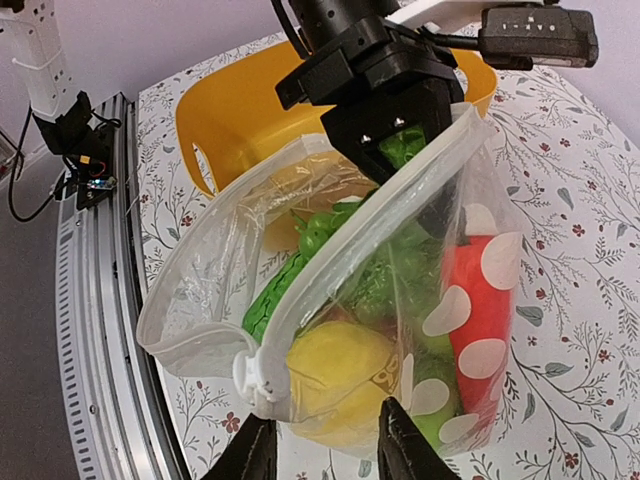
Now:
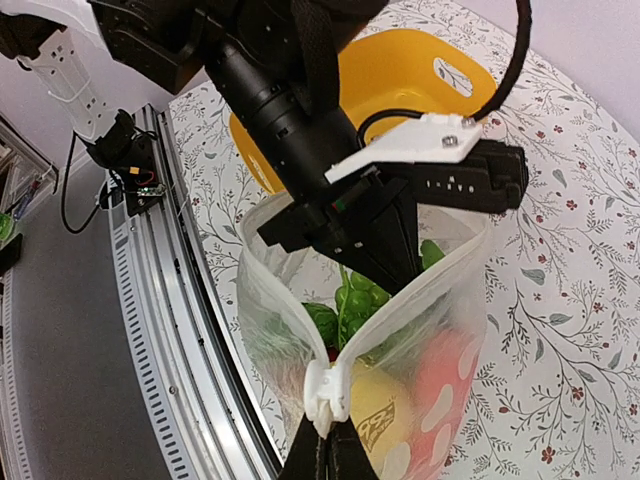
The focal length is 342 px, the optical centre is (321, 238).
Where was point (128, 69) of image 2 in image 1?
[101, 53]
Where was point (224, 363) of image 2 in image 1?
[151, 386]
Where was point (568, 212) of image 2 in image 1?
[574, 239]
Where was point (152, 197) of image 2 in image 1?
[102, 190]
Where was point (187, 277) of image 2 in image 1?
[123, 284]
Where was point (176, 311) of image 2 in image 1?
[107, 321]
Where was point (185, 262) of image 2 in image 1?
[123, 267]
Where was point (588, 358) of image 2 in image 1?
[588, 418]
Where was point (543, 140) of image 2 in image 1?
[548, 154]
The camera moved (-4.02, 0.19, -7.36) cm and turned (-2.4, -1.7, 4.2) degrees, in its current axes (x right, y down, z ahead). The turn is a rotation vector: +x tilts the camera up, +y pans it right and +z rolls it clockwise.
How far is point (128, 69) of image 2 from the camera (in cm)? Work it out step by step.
Same point in image 1: (101, 53)
Lens distortion: too large to triangulate
Depth ≈ 59.3 cm
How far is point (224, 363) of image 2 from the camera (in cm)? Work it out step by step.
Same point in image 1: (151, 386)
Lens distortion: too large to triangulate
Depth ≈ 38.1 cm
